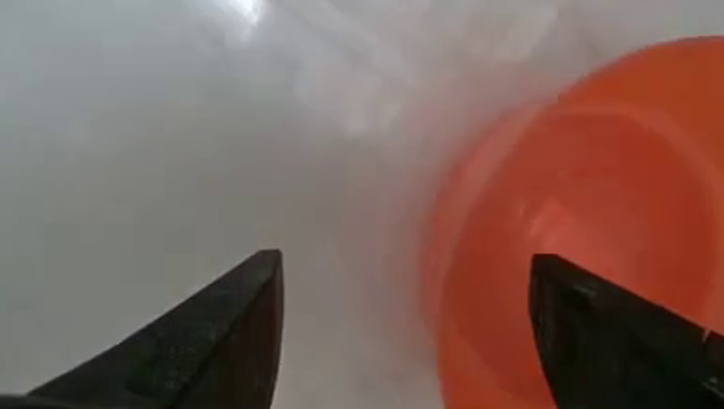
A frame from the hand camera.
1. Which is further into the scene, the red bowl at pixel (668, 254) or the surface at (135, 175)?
The red bowl at pixel (668, 254)
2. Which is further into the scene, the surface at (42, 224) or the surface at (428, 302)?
The surface at (428, 302)
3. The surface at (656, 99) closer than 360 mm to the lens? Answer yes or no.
Yes
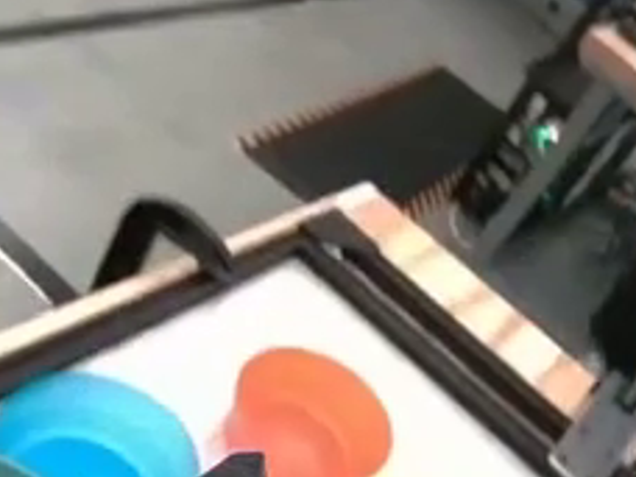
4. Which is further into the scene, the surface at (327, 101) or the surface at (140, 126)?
The surface at (327, 101)
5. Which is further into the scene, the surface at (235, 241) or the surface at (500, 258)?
The surface at (500, 258)
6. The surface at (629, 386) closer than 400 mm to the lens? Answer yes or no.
No
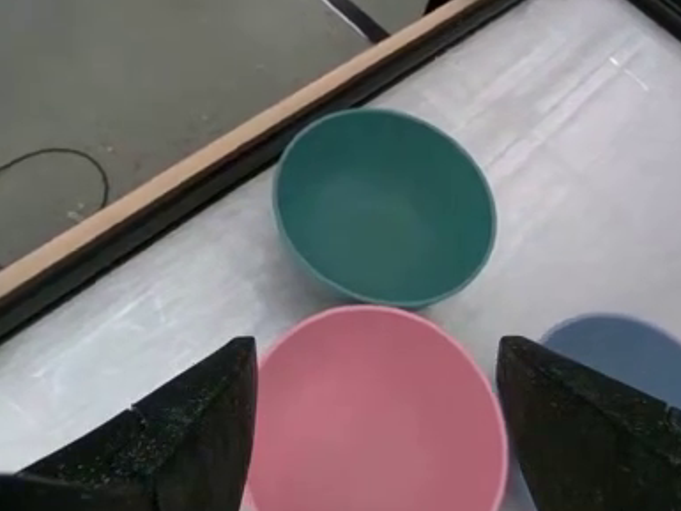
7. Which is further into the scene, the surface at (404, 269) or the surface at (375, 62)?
The surface at (375, 62)
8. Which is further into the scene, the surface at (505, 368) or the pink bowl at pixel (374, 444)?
The pink bowl at pixel (374, 444)
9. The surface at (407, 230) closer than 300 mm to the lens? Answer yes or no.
No
